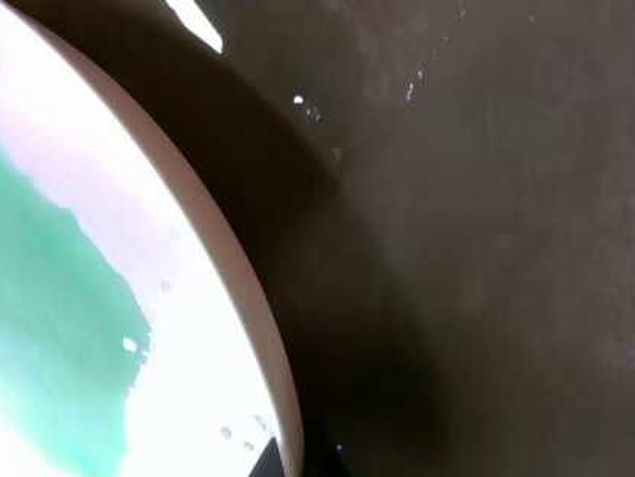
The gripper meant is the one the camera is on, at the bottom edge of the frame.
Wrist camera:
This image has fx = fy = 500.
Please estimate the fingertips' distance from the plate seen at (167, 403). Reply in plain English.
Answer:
Distance from the claw tips to the plate seen at (167, 403) is estimated at 3.5 centimetres.
